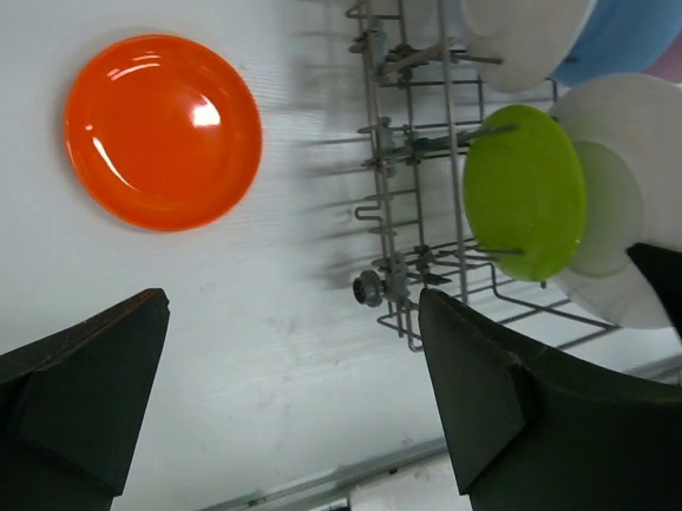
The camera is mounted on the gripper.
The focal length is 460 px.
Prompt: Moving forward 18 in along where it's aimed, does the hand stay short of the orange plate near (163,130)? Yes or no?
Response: No

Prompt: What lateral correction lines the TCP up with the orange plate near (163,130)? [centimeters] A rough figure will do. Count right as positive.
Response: -11

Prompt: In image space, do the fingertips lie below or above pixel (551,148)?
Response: Below

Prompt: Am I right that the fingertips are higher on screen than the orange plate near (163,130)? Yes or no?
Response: No

